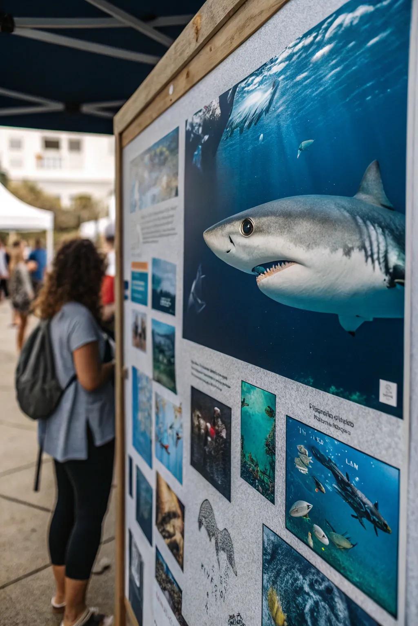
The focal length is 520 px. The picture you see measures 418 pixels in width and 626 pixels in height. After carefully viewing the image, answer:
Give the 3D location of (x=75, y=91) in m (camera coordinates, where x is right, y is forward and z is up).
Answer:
(-0.91, 3.52, 1.51)

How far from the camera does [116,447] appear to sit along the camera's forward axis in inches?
104

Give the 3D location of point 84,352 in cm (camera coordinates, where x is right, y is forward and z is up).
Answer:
(-59, 243, -19)

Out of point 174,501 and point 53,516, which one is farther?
point 53,516

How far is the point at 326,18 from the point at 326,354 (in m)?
0.63

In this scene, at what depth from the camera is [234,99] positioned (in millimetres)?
1313

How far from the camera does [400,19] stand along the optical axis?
2.62 feet

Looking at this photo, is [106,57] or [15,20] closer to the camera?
[15,20]

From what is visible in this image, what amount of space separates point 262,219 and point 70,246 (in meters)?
1.82

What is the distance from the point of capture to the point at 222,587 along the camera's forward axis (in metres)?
1.45

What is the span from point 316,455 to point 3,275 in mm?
11877

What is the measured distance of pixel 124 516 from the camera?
8.20 ft

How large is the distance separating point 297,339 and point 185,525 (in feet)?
3.12

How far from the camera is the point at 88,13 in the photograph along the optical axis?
2.54 meters

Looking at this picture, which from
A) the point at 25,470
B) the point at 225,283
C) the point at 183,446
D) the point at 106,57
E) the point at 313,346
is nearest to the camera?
the point at 313,346

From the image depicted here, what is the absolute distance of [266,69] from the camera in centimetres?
117

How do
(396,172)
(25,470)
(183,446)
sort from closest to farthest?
1. (396,172)
2. (183,446)
3. (25,470)

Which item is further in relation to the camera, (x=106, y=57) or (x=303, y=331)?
(x=106, y=57)

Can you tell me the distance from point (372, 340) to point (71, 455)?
6.28 ft

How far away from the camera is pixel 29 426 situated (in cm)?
548

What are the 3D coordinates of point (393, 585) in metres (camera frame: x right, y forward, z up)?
(0.31, 0.87, -0.46)

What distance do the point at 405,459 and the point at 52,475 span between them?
4102mm

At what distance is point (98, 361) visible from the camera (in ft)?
8.17
